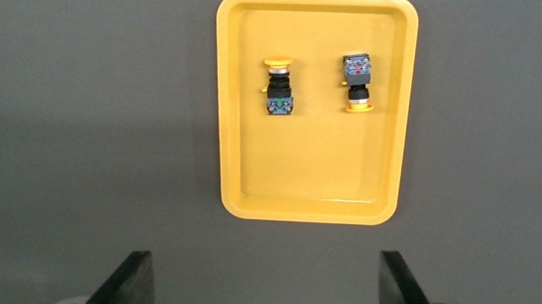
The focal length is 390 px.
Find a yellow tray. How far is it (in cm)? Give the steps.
Location: (322, 162)
Edges: (219, 105), (407, 111)
Apparent size = √((407 - 219)² + (111 - 105)²) = 188 px
True size ≈ 26.3 cm
Depth = focal length × true size / apparent size = 390 × 26.3 / 188 = 54.6 cm
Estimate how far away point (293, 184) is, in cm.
60.7
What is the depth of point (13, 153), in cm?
62.3
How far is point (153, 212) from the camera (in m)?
0.638
